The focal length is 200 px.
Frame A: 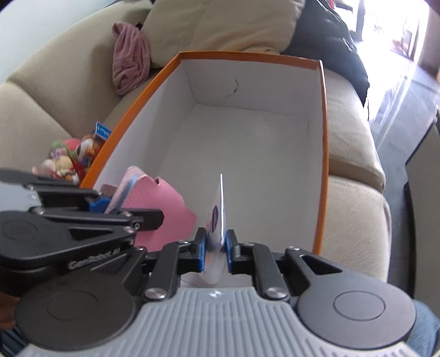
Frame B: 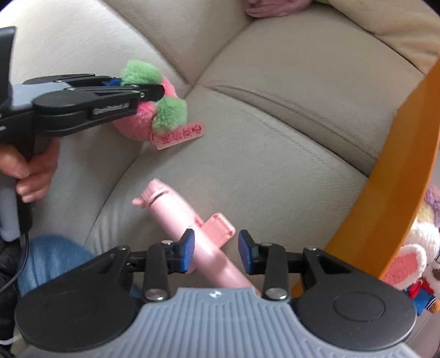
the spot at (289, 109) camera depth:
23.9 cm
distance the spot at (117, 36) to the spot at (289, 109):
26.1 cm
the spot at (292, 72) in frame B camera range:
24.7 cm
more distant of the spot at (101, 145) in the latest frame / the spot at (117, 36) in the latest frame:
The spot at (101, 145) in the latest frame
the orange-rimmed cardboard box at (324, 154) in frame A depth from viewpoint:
15.4 cm
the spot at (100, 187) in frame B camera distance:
31.8 cm
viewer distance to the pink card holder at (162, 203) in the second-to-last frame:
17.8 cm
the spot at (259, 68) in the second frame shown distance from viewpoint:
27.1 cm
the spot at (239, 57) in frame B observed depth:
29.9 cm
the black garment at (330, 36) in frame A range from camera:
39.0 cm
